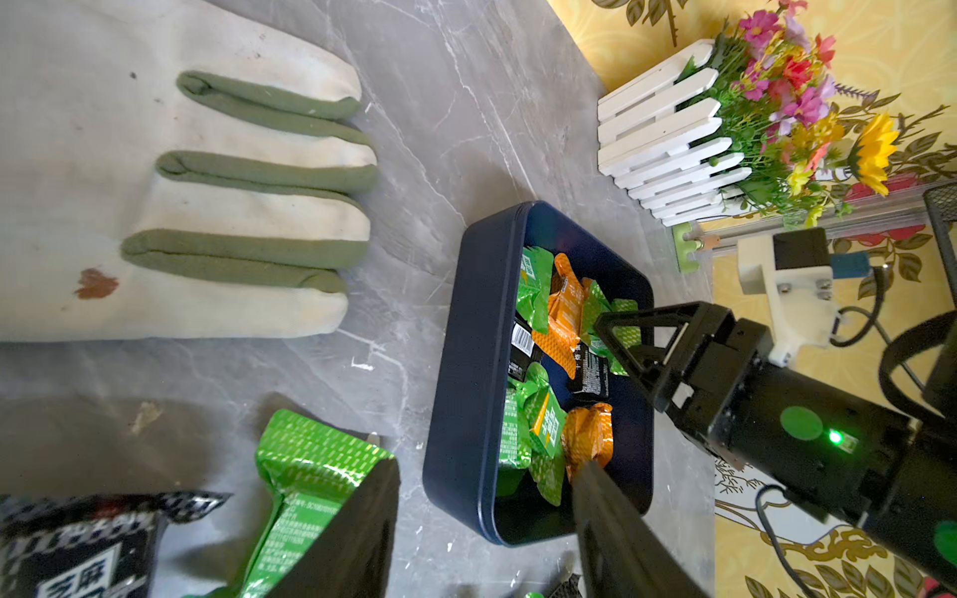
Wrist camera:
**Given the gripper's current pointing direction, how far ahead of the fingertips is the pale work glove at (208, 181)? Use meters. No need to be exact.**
0.09 meters

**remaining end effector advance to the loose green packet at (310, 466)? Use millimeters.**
45 millimeters

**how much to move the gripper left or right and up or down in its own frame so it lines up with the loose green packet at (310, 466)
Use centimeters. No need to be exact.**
left 8 centimeters, down 6 centimeters

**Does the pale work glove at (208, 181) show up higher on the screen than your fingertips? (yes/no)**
yes

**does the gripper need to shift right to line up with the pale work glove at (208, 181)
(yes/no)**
no

